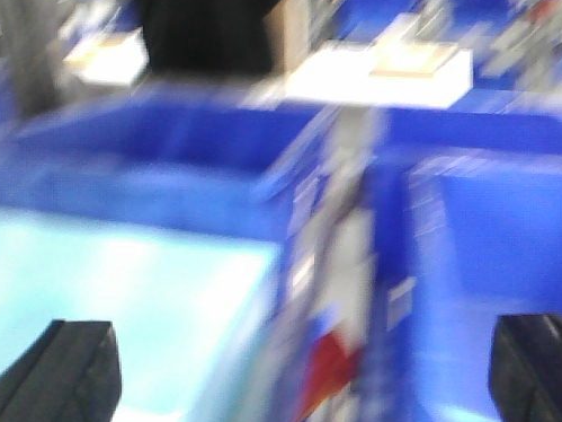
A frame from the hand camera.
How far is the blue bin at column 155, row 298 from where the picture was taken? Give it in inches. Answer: 20.7 inches
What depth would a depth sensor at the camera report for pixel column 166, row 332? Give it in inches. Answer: 19.9 inches
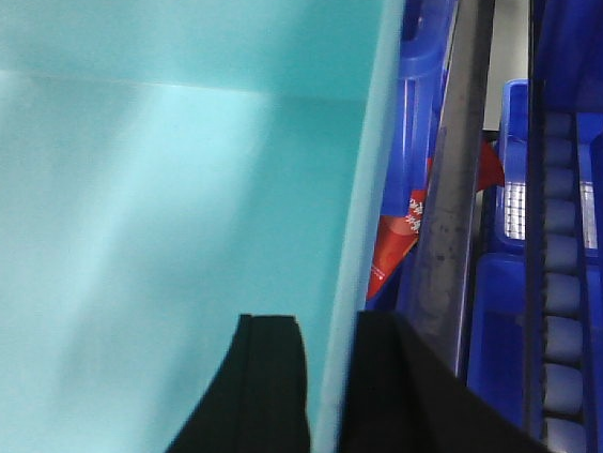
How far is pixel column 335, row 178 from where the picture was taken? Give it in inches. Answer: 9.1 inches
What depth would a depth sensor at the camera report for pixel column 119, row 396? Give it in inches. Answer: 8.6 inches
